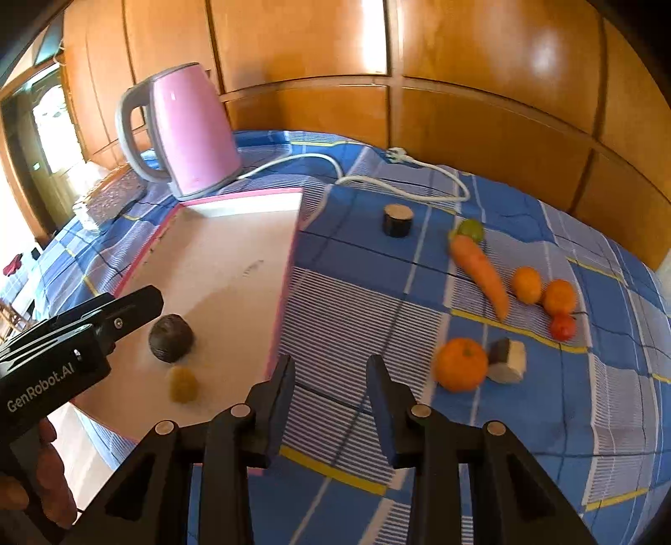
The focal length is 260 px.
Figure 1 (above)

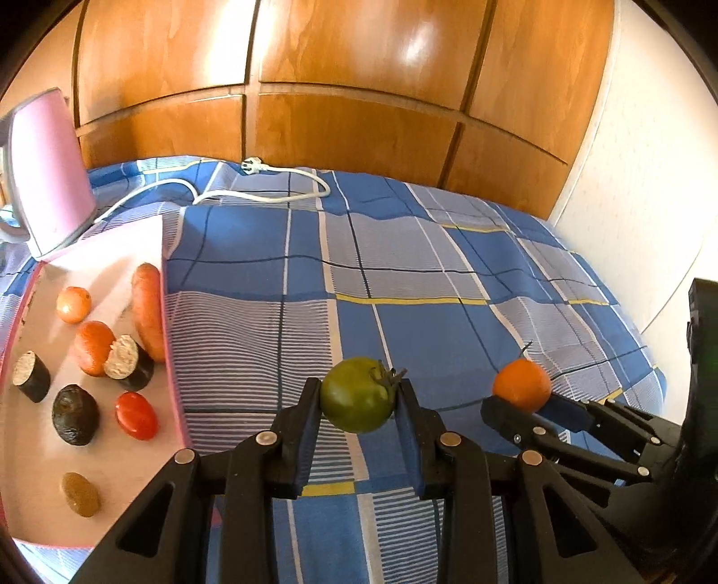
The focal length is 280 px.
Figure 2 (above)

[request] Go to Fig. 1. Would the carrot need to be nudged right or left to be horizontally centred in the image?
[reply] Left
